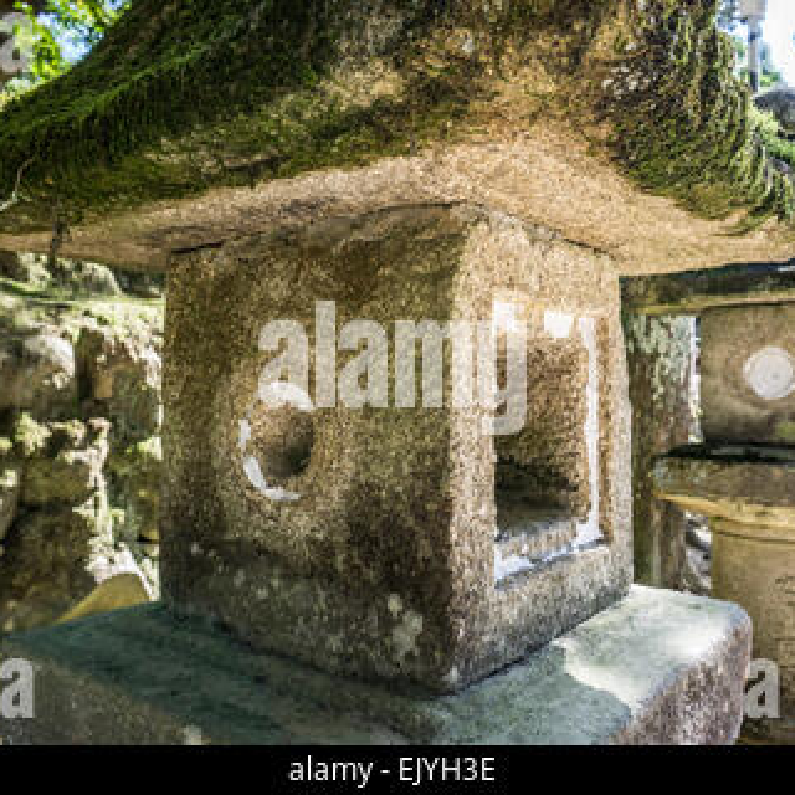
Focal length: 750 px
Prompt: What distance separates the point at 36,162 from the flat stone slab located at 314,706? A rough figure will do. Use a full sentence.
Response: The segment joining the point at 36,162 and the flat stone slab located at 314,706 has a length of 55 cm.

Prompt: Are the camera and the flat stone slab located at 314,706 less than 100 cm apart? Answer yes or no.
Response: yes

Prompt: Which has the lower depth value, the point at 316,50 or the point at 36,162? Use a full sentence.
Response: The point at 316,50 and the point at 36,162 differ in depth, and the closer of them is the point at 316,50.

Prompt: the depth at the point at 361,662? A rough figure will do. Use a full sentence.
Response: In this image, the depth of the point at 361,662 is roughly 73 cm.

